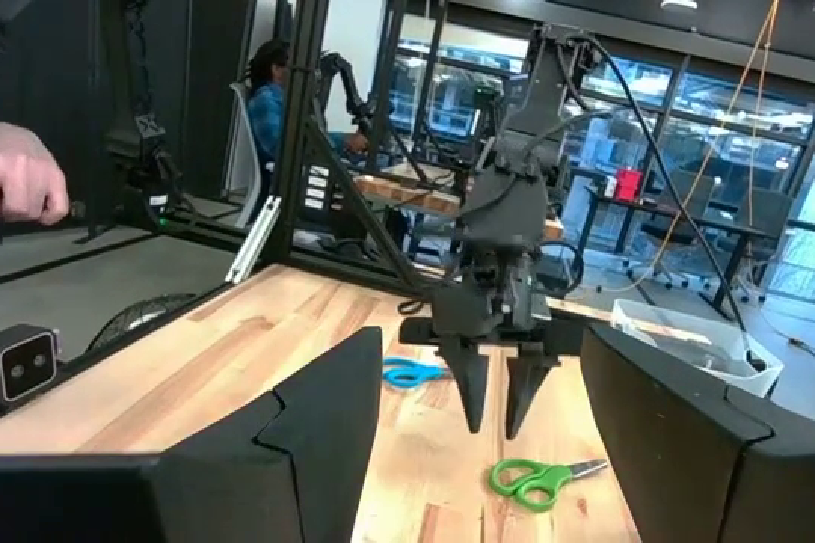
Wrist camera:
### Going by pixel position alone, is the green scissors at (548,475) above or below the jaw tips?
below

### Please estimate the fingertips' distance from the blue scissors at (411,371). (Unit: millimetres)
about 449mm

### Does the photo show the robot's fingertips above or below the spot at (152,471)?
above

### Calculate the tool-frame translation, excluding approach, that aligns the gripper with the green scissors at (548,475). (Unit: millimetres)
right by 76mm / down by 265mm

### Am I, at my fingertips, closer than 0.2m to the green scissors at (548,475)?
no

